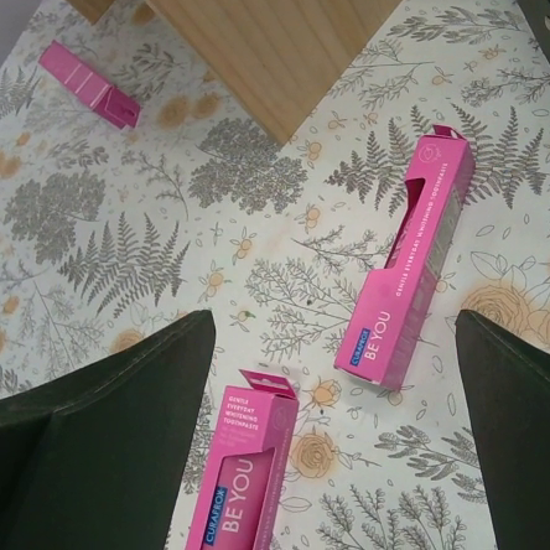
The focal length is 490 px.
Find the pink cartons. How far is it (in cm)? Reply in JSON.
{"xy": [238, 483], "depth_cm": 29.4}
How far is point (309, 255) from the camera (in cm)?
36.1
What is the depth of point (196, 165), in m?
0.442
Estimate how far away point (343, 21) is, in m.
0.381
